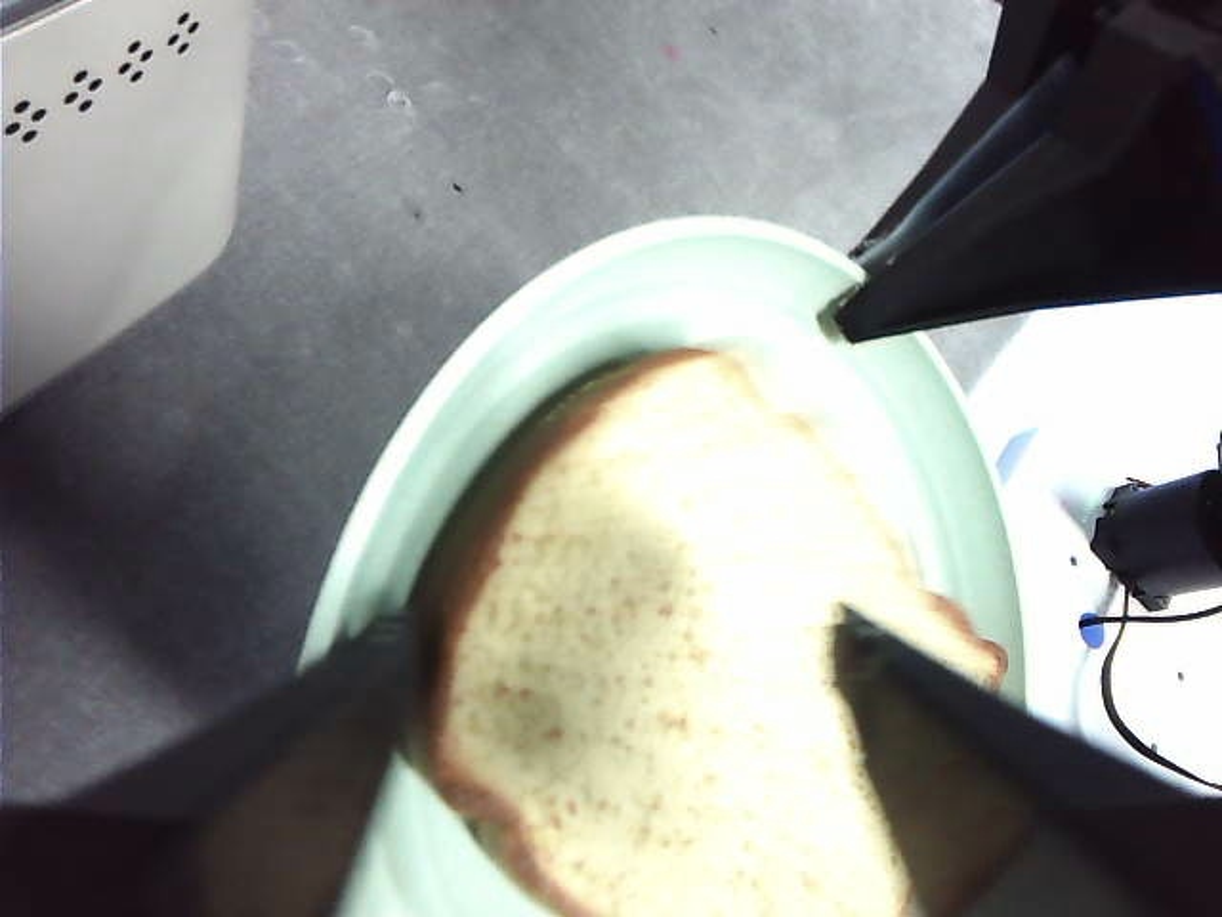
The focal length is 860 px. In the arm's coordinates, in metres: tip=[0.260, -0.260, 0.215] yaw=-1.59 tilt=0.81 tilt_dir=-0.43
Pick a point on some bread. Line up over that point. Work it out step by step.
Bread: pixel (671, 631)
Spot straight below the gripper: (615, 638)
Offset right in the image: about 0.010 m
Offset up in the image: about 0.001 m
Image right, in the arm's axes = (cos(yaw), sin(yaw)) = (cos(-1.59), sin(-1.59)) = (-0.019, -1.000)
Image up, in the arm's axes = (-sin(yaw), cos(yaw)) = (1.000, -0.019)
Move = offset right * image right + offset up * image up = 0.010 * (-0.019, -1.000) + 0.001 * (1.000, -0.019) = (0.001, -0.010) m
Goal = tip + move = (0.260, -0.260) + (0.001, -0.010) = (0.261, -0.270) m
Length of the move = sqrt(0.001^2 + (-0.010)^2) = 0.010 m
Lined up before moving (within 0.02 m)? 0.010 < 0.02, so yes
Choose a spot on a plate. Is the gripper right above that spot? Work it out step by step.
Plate: pixel (575, 304)
Spot straight below the gripper: (615, 638)
Offset right in the image: about -0.011 m
Offset up in the image: about 0.052 m
Image right, in the arm's axes = (cos(yaw), sin(yaw)) = (cos(-1.59), sin(-1.59)) = (-0.019, -1.000)
Image up, in the arm's axes = (-sin(yaw), cos(yaw)) = (1.000, -0.019)
Move = offset right * image right + offset up * image up = -0.011 * (-0.019, -1.000) + 0.052 * (1.000, -0.019) = (0.052, 0.010) m
Goal = tip + move = (0.260, -0.260) + (0.052, 0.010) = (0.312, -0.250) m
Length of the move = sqrt(0.052^2 + 0.010^2) = 0.053 m
Lined up (within 0.02 m)? 0.053 >= 0.02, so no
